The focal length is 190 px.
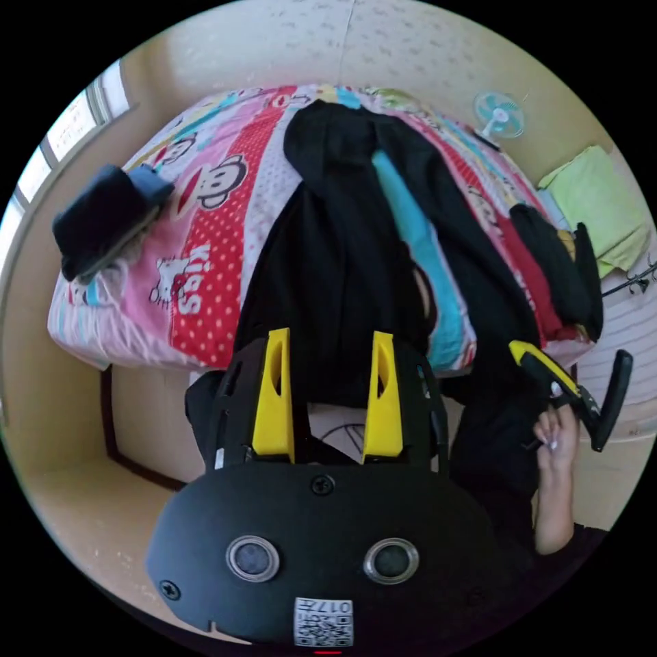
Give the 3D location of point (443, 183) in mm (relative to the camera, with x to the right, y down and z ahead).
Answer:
(286, -388, 354)

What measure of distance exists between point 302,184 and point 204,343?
12.51 inches

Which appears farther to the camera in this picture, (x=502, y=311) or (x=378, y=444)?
(x=502, y=311)

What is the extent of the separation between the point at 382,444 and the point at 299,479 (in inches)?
1.28

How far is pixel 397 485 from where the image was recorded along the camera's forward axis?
0.147 ft

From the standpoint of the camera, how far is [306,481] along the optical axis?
46 millimetres

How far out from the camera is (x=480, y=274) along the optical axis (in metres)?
0.294

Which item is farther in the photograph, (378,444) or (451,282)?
(451,282)

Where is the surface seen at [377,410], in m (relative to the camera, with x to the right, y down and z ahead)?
(0.019, 0.031, 0.074)

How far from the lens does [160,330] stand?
0.216 metres

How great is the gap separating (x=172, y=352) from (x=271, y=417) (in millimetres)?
264

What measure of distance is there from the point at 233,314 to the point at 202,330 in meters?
0.050

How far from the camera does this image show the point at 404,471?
0.049 m

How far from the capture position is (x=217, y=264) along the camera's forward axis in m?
0.240

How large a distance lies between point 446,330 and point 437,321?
0.077 ft

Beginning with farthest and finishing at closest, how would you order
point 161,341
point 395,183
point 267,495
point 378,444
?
point 395,183 > point 161,341 > point 378,444 > point 267,495

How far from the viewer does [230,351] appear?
0.239 m

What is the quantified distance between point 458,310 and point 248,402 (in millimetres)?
323

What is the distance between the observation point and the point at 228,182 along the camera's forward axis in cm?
29.4

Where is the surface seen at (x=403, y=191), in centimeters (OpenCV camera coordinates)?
(15.8, -31.5, 33.8)

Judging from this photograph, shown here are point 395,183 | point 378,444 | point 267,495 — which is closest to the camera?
point 267,495

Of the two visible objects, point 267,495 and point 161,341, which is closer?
point 267,495

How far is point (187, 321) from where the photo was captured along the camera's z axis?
224 mm
